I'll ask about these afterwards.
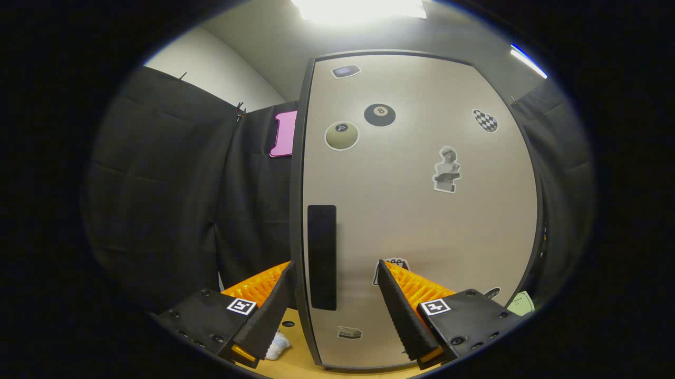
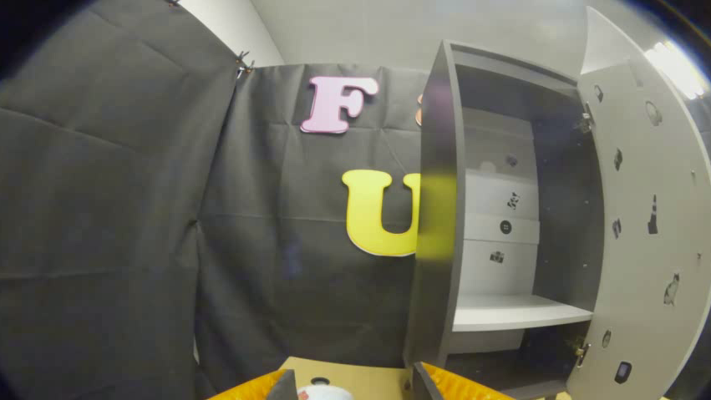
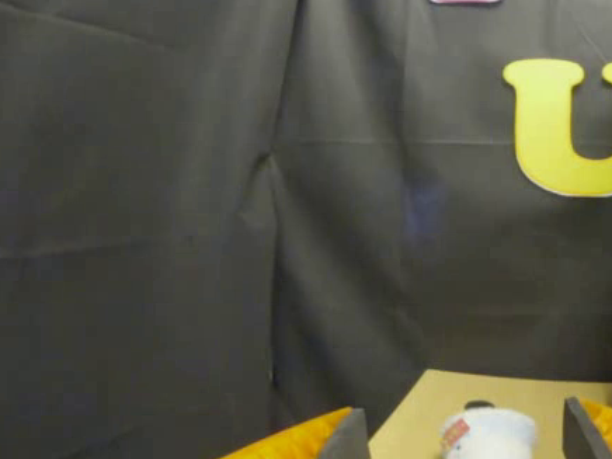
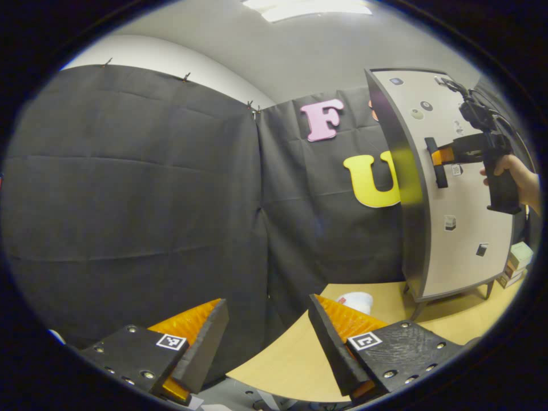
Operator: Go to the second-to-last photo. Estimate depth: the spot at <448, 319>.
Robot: That's 36.3 inches.
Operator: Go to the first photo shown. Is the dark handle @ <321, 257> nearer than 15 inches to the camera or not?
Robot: yes
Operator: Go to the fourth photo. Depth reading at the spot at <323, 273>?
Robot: Close to 48.9 inches.
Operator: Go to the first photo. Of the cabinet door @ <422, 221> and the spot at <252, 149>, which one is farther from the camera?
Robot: The spot at <252, 149> is more distant.
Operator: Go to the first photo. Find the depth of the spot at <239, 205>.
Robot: About 31.3 inches.
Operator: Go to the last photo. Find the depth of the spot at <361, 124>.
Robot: 47.5 inches, roughly.
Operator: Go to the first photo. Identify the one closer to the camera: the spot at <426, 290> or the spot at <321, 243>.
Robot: It looks like the spot at <426, 290> is nearer.
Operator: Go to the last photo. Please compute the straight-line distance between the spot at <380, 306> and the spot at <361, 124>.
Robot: About 56.5 inches.
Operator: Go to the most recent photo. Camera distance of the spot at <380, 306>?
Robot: Somewhere near 26.8 inches.
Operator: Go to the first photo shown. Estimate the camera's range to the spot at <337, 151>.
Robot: Looks like 8.4 inches.
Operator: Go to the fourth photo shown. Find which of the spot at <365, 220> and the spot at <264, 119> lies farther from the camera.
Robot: The spot at <264, 119>, I'd say.
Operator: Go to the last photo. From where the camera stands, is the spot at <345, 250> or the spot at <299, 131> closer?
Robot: Going with the spot at <345, 250>.
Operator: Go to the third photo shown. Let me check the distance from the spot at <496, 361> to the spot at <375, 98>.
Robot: Best guess: 27.8 inches.
